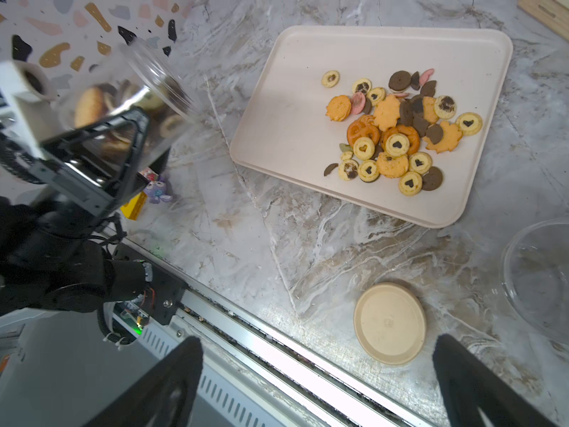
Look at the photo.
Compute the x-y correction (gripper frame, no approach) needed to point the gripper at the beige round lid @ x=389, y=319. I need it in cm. Right: 7.9 cm and down: 13.8 cm.
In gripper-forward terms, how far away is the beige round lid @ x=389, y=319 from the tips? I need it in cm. 13.3 cm.
